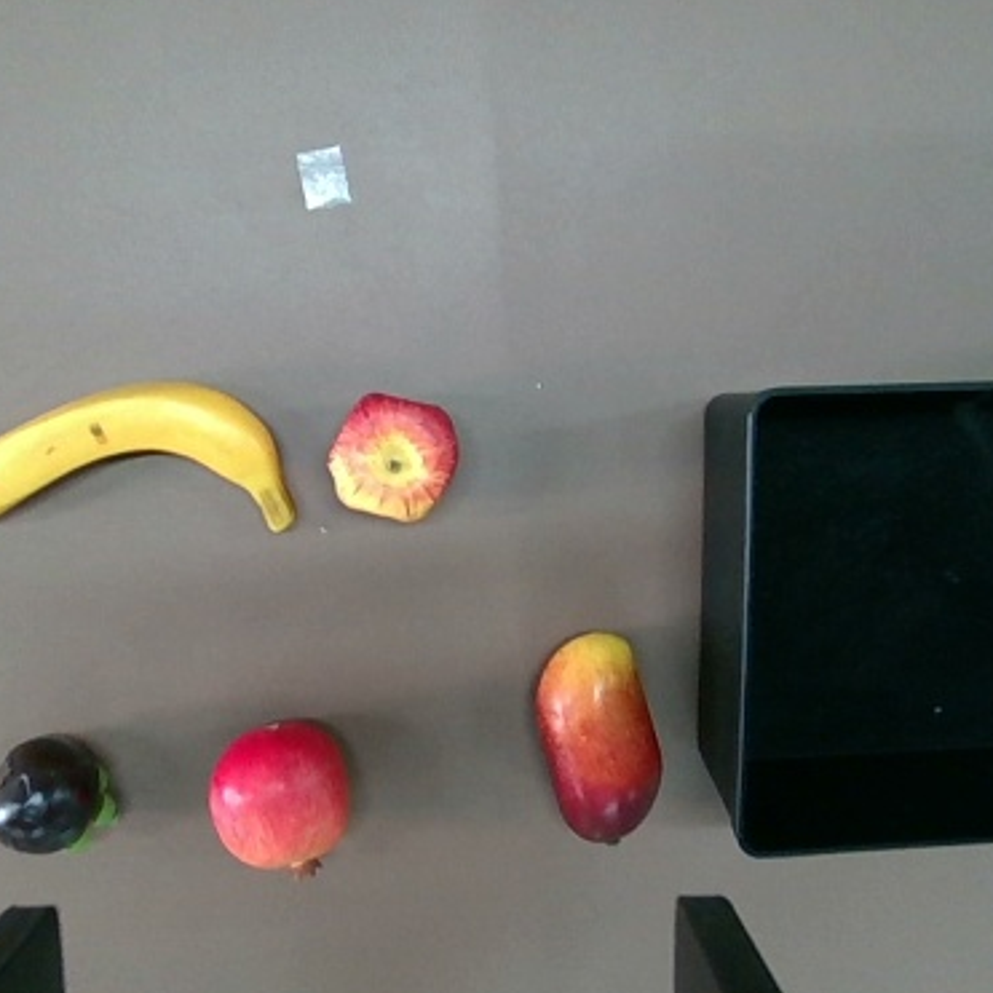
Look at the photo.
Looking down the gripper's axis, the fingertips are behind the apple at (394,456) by 36.4 cm.
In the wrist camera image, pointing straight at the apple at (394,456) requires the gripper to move up.
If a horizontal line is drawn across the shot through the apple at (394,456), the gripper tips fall below it.
